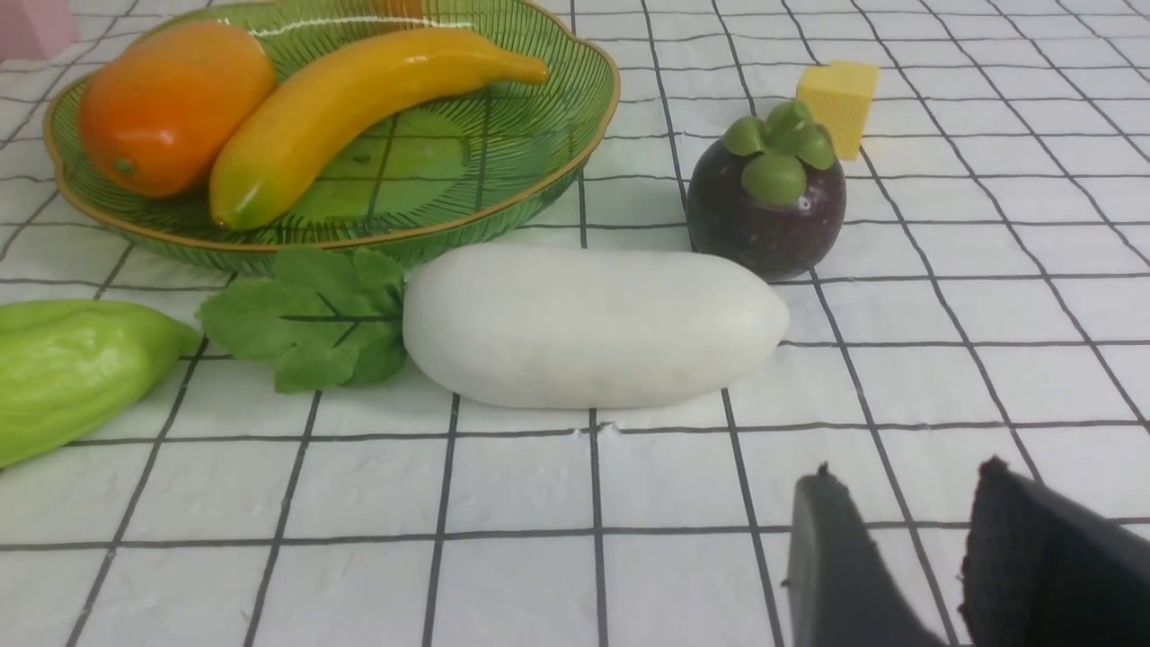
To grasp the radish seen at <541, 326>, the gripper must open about 55mm.
